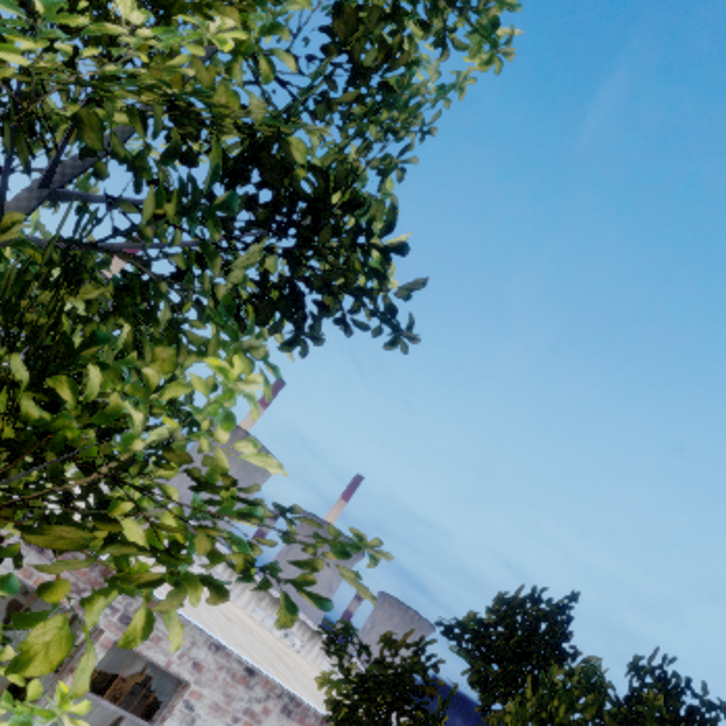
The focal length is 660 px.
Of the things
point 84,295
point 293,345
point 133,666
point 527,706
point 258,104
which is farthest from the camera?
point 133,666

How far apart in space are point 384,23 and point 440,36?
29.6 inches

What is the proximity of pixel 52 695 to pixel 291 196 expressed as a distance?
833 cm

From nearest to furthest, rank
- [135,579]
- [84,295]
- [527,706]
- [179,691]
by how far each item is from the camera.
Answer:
1. [135,579]
2. [84,295]
3. [527,706]
4. [179,691]

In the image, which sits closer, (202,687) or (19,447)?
(19,447)

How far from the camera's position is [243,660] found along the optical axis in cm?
1119

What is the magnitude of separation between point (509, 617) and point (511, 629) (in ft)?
1.03

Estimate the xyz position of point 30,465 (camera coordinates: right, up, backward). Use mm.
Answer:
(-2352, -730, -4694)

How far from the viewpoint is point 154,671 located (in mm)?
13352

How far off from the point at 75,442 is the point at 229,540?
1623 millimetres

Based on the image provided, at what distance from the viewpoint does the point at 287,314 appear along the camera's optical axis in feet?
15.8

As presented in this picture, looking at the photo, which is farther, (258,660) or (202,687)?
(258,660)

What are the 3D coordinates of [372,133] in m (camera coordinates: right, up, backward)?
(0.07, 1.64, -4.77)

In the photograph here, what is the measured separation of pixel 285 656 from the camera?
645 inches

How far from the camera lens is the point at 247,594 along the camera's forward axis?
129ft

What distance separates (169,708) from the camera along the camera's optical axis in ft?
34.2

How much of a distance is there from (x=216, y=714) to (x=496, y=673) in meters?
4.77

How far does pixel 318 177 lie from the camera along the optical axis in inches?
155

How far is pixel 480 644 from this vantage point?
918 centimetres

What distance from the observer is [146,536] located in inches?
110

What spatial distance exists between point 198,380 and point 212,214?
0.97 meters

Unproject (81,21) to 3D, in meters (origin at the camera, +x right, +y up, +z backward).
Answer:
(-1.20, 1.46, -2.86)

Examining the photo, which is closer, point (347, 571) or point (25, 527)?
point (25, 527)
